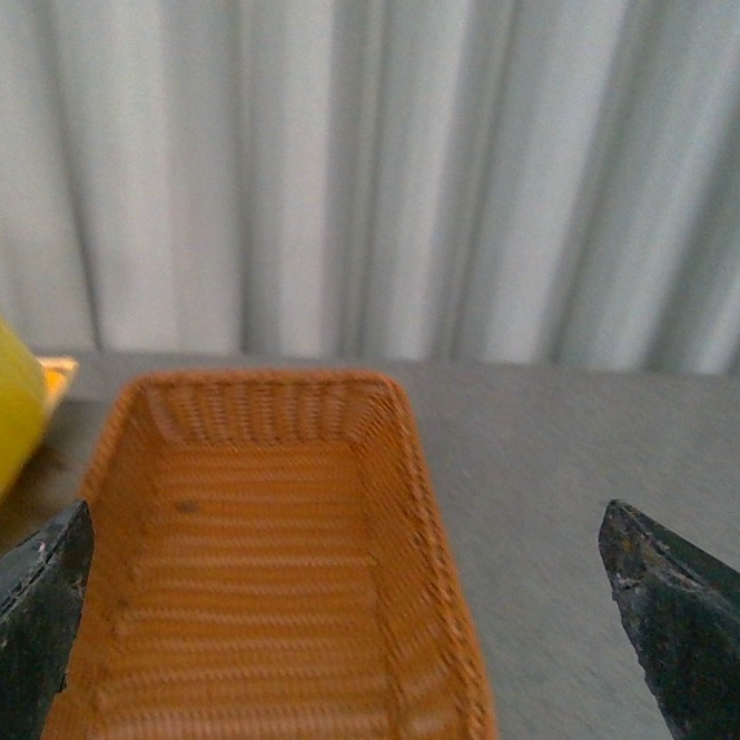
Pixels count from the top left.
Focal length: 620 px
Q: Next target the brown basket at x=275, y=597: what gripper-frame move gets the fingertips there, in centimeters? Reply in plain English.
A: For the tool tip to get to the brown basket, move it 1.5 cm to the left, 25.9 cm down and 20.2 cm forward.
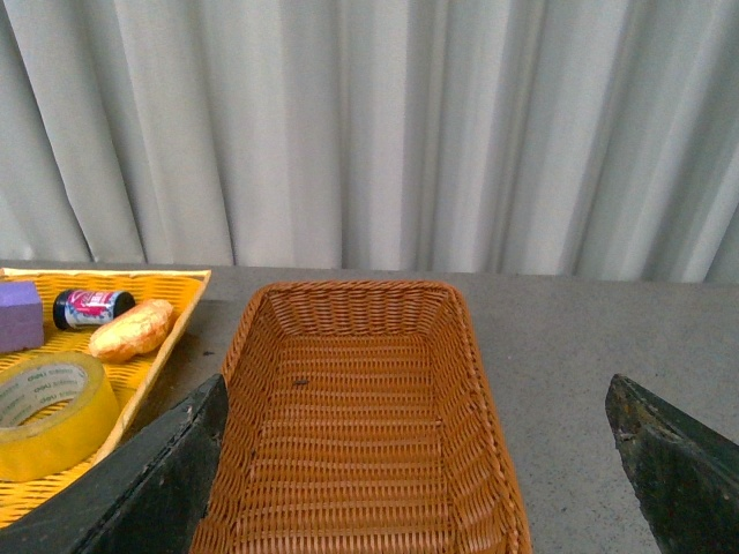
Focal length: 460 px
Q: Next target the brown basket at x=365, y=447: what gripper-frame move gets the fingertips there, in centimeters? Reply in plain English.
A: For the tool tip to get to the brown basket, move it 1.3 cm to the left, 26.0 cm down and 20.4 cm forward.
